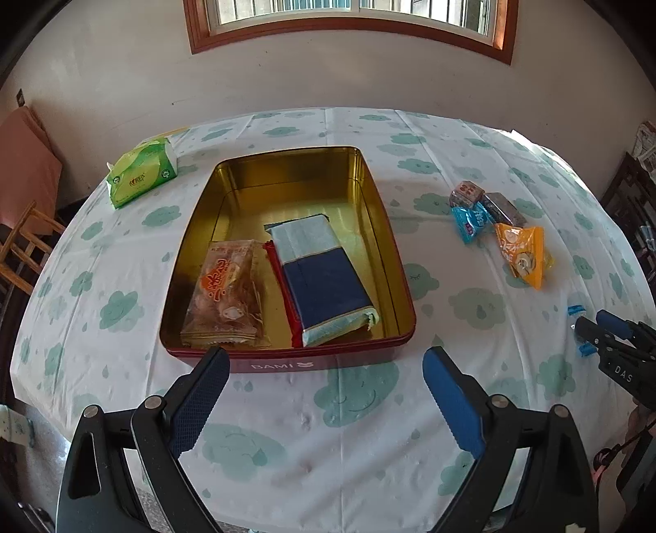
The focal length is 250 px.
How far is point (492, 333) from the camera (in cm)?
18.9
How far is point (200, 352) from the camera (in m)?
0.141
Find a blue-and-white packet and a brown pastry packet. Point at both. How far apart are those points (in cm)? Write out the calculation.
Blue-and-white packet: at (324, 275), depth ≈ 19.3 cm
Brown pastry packet: at (226, 291), depth ≈ 16.8 cm
Difference in the image plane ≈ 7.0 cm
Depth difference = 19.3 - 16.8 = 2.5 cm
Straight-line distance = √(difference in the image plane² + depth difference²) = √(7.0² + 2.5²) = 7.4 cm
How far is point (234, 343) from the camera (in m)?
0.159
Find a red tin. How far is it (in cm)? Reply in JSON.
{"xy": [287, 153], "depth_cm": 27.3}
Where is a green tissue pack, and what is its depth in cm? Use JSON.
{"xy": [142, 176], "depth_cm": 30.9}
